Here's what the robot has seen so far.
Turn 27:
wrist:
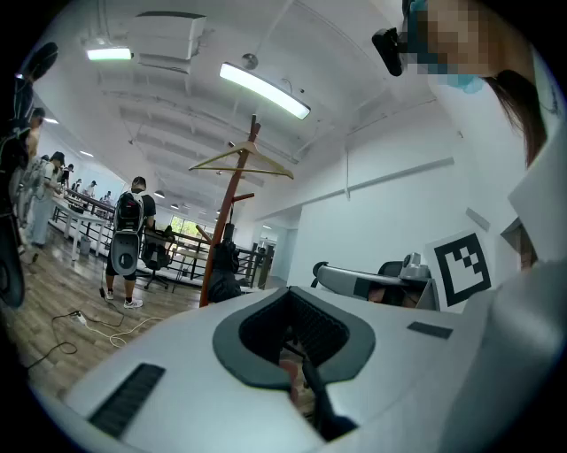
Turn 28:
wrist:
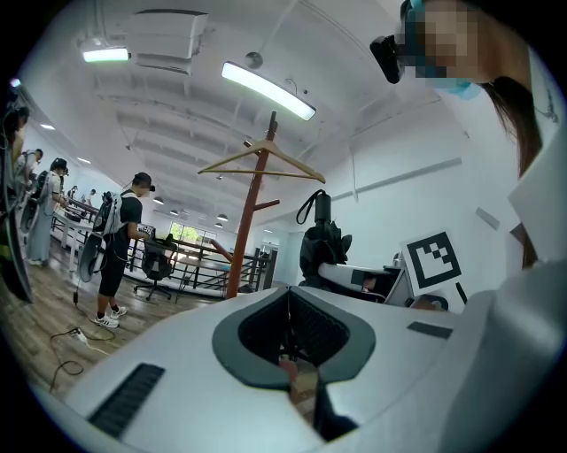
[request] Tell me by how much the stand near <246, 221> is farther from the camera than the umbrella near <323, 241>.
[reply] 19 cm.
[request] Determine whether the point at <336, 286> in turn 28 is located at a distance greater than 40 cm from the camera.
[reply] No.
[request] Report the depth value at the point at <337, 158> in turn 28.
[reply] 197 cm.
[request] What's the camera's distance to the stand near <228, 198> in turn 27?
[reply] 47 cm.
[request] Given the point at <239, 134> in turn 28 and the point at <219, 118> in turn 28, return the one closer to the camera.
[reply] The point at <219, 118> in turn 28.
